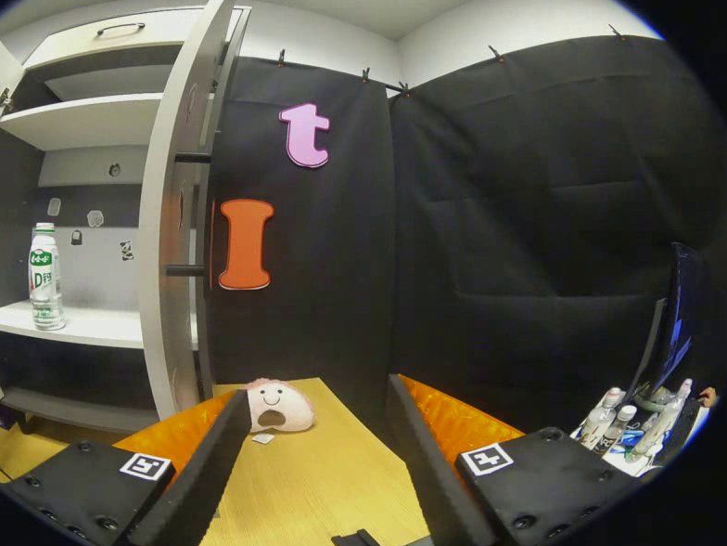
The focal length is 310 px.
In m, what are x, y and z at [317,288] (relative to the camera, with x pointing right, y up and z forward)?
(-0.170, -0.066, 1.098)

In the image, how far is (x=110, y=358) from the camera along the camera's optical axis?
58.1 cm

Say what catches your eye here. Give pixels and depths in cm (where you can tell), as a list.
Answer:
- pink plush toy (274, 408): 66.2 cm
- bottle (44, 276)

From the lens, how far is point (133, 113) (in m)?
0.38

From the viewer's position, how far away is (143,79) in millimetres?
423

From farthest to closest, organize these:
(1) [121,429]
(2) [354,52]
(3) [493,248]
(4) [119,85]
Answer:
(2) [354,52], (3) [493,248], (4) [119,85], (1) [121,429]

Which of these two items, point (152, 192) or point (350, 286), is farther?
point (350, 286)

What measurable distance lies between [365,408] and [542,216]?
1108 millimetres

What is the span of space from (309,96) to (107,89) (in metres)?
0.85

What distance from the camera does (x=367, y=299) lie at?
1.20 meters

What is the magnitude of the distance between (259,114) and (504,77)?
3.281ft

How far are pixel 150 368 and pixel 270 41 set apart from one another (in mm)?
1844

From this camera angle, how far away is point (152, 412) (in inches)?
17.28

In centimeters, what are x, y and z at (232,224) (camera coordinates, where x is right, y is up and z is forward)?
(-43.0, 18.3, 89.9)

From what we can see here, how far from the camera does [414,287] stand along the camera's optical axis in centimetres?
120.1

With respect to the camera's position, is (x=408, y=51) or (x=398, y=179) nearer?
(x=398, y=179)

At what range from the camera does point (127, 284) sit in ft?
1.98

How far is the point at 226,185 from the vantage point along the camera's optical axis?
896 millimetres
